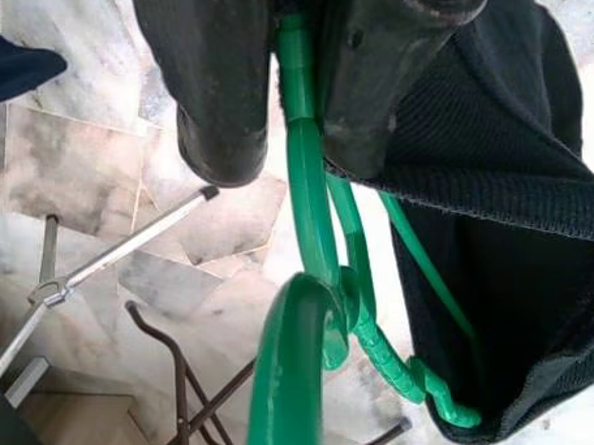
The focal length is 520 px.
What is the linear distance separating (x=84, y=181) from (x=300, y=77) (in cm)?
112.5

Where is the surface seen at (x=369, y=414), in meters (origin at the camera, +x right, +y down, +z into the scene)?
(0.175, 0.474, 1.287)

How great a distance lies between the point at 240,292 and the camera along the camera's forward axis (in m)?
1.162

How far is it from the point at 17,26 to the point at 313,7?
3.469 feet

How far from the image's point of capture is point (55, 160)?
1.080 m

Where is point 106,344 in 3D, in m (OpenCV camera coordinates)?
(-0.528, 0.336, 1.386)

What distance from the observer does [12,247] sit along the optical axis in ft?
4.186

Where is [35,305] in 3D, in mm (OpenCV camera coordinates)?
(-450, 143, 854)

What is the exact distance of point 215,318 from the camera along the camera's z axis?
4.035 feet

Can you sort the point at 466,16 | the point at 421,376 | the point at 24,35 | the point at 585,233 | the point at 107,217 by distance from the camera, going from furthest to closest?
the point at 107,217 > the point at 24,35 > the point at 421,376 > the point at 585,233 > the point at 466,16

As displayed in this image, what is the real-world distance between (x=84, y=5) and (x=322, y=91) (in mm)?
956

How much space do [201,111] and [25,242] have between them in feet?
4.470

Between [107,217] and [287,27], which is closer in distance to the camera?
[287,27]

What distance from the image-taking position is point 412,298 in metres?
0.160

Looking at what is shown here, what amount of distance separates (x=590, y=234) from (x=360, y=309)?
0.047 meters

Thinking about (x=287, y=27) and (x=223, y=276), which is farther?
(x=223, y=276)

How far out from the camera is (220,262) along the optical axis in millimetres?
1127

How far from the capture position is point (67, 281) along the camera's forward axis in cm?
87.7

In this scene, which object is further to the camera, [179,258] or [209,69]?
[179,258]

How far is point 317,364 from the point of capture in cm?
6.7

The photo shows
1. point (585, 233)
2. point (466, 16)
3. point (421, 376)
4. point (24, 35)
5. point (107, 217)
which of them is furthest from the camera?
point (107, 217)

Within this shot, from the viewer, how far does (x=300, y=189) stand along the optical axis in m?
0.080
